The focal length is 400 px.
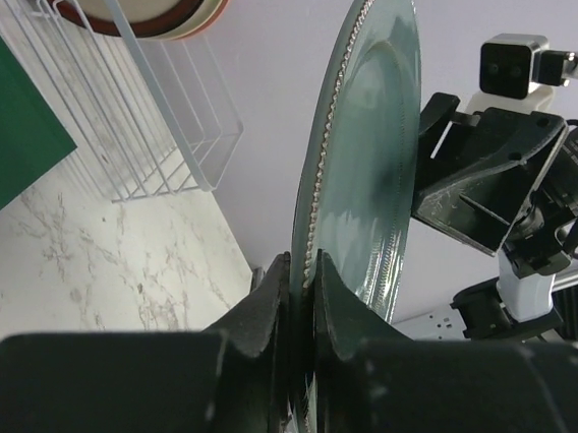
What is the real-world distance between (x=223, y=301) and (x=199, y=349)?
0.63 m

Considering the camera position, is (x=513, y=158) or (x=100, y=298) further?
(x=100, y=298)

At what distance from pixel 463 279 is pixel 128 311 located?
783 mm

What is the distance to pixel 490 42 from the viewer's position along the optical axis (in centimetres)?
28.7

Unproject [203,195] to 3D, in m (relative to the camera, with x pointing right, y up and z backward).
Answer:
(-0.152, 0.037, -0.717)

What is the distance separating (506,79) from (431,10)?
47.0 centimetres

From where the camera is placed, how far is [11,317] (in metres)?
0.28

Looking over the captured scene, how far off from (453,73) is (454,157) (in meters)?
0.50

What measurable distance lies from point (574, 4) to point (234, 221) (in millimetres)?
759

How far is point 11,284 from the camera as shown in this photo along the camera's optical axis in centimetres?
28.9

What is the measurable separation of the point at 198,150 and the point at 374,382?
0.78 m

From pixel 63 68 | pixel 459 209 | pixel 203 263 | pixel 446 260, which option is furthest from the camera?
pixel 446 260

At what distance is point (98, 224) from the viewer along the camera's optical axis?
0.41 meters

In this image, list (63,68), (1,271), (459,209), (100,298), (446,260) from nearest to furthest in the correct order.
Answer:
(459,209)
(1,271)
(100,298)
(63,68)
(446,260)

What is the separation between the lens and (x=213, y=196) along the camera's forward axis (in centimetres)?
77.4

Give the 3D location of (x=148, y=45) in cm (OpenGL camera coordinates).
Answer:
(-23.9, 29.2, -68.0)

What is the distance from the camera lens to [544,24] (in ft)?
2.23

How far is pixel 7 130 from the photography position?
0.937ft

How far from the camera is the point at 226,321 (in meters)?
0.08

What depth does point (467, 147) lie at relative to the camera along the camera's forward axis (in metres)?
0.29

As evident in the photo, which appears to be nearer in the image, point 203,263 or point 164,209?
point 164,209

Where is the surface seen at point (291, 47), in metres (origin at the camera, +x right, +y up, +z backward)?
(0.005, 0.313, -0.731)

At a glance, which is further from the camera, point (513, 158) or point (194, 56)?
point (194, 56)
